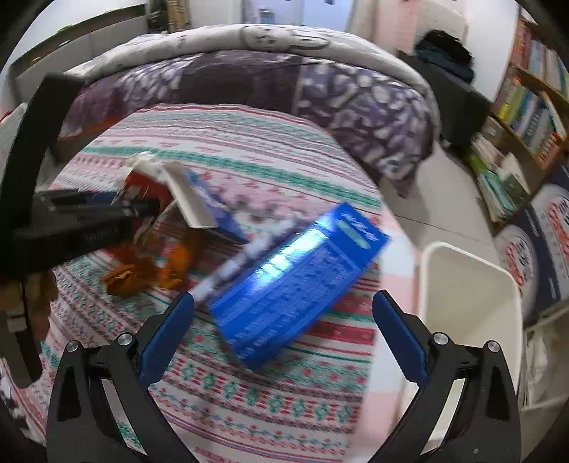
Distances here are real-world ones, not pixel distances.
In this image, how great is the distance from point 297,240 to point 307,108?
1.017ft

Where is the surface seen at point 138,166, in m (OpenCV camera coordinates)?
(-0.134, -0.061, 0.163)

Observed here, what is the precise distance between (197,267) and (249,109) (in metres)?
0.305

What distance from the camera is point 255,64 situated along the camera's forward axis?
334 millimetres

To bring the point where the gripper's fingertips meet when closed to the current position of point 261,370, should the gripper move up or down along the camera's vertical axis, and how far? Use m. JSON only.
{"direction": "down", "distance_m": 0.067}

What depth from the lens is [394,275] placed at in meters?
0.192

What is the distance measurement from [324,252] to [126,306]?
0.184 m

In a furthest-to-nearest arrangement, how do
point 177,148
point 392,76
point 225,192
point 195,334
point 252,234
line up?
point 392,76 > point 177,148 > point 225,192 > point 252,234 > point 195,334

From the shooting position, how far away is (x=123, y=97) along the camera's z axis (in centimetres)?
38.1

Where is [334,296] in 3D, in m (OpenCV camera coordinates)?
(0.034, 0.044, 0.143)

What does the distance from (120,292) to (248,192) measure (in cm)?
16.8

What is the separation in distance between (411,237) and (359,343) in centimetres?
49.9

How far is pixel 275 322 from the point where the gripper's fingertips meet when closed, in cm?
2.1

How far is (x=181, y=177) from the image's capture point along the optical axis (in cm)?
17.2

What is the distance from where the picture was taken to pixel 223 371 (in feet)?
0.458

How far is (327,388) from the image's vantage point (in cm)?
13.4

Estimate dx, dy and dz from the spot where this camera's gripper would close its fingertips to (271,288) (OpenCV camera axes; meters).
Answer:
(-0.010, 0.000, 0.014)

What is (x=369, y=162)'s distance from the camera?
0.386 metres

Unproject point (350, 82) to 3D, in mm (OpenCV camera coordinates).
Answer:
(121, -277, 322)

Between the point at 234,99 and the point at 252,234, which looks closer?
the point at 252,234

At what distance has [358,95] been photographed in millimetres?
326

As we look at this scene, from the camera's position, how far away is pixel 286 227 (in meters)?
0.186

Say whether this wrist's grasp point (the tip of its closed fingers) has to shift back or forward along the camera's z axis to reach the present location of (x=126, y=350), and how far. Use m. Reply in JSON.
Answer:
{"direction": "back", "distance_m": 0.074}

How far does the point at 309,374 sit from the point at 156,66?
689mm

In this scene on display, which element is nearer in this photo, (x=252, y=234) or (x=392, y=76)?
(x=252, y=234)

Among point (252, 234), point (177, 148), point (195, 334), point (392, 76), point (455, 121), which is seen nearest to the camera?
point (195, 334)

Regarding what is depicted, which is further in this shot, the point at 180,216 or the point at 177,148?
the point at 177,148
